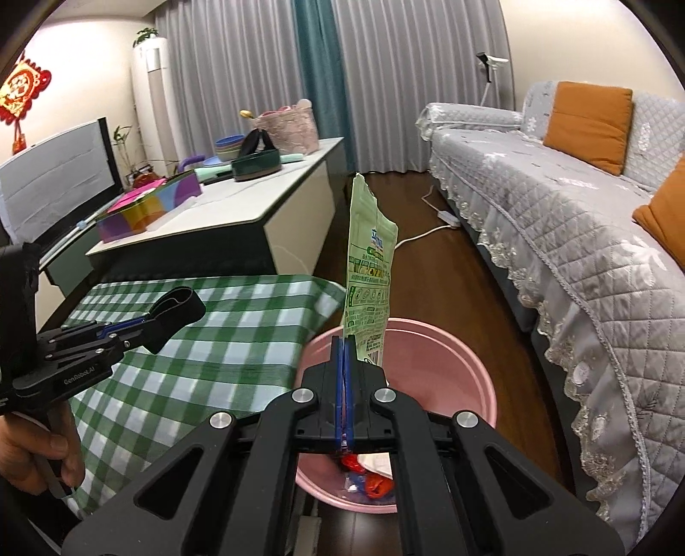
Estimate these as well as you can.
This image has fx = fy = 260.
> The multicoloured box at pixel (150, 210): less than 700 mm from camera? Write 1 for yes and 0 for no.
1
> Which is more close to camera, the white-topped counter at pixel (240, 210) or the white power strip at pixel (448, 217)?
The white-topped counter.
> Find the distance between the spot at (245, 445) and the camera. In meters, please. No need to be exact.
0.06 m.
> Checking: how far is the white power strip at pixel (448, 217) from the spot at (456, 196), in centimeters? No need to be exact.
15 cm.
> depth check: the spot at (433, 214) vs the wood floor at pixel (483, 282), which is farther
The spot at (433, 214).
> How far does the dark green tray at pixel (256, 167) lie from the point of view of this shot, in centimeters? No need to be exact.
62 cm.
